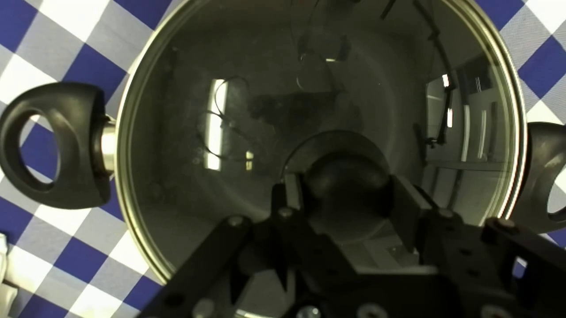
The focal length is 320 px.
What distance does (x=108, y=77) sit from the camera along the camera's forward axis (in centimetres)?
28.4

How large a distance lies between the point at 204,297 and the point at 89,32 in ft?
0.901

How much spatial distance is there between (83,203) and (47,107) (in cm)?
6.8

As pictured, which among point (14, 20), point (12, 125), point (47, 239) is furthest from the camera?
point (47, 239)

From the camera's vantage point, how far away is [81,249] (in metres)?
0.335

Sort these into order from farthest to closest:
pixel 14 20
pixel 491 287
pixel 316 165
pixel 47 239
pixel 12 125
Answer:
pixel 47 239
pixel 14 20
pixel 12 125
pixel 316 165
pixel 491 287

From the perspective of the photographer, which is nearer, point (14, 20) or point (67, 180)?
point (67, 180)

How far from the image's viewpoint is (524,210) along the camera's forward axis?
8.70 inches

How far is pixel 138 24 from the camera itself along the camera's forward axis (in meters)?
0.272

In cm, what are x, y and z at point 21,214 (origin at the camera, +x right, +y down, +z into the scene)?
(-25.7, 5.4, 31.9)

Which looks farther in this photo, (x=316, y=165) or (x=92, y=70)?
(x=92, y=70)

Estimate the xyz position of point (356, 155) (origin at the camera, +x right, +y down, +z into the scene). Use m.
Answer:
(0.035, -0.002, 0.156)

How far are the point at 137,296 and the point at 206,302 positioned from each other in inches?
12.78

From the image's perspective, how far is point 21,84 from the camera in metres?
0.282

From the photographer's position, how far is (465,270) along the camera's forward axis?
89 millimetres

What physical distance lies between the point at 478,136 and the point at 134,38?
10.86 inches

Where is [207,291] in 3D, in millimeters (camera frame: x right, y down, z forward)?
(-21, 36, 88)

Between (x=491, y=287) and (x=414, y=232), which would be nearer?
(x=491, y=287)

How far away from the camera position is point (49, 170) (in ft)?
1.007

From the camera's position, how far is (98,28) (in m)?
0.272

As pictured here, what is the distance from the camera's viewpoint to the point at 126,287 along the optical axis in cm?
35.2

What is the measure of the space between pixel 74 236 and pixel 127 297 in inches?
3.43

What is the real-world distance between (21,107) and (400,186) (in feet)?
0.704
